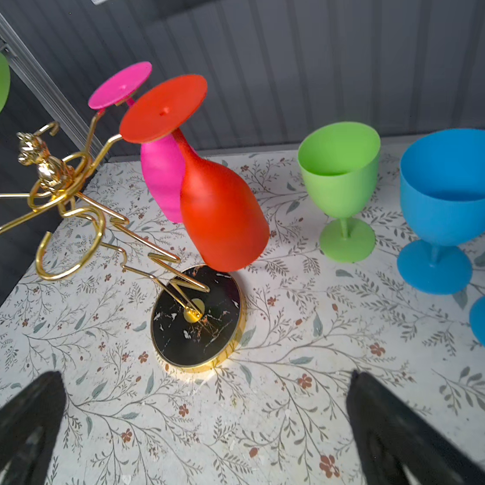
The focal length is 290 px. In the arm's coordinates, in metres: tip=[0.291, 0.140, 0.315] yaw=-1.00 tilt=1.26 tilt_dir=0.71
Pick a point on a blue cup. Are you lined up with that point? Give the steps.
Blue cup: at (461, 167)
Spot straight below the gripper: (317, 478)
Error right in the image ≈ 0.209 m
Error up in the image ≈ 0.203 m
Image right, in the arm's axes = (cos(yaw), sin(yaw)) = (cos(-1.00), sin(-1.00)) = (0.540, -0.841)
Image up, in the arm's axes = (-sin(yaw), cos(yaw)) = (0.841, 0.540)
Move = error right × image right + error up × image up = 0.209 × (0.540, -0.841) + 0.203 × (0.841, 0.540) = (0.284, -0.066) m
Goal = tip + move = (0.291, 0.140) + (0.284, -0.066) = (0.575, 0.074) m
Distance to move = √(0.284² + (-0.066)²) = 0.292 m
Lined up (within 0.02 m)? 0.292 ≥ 0.02, so no
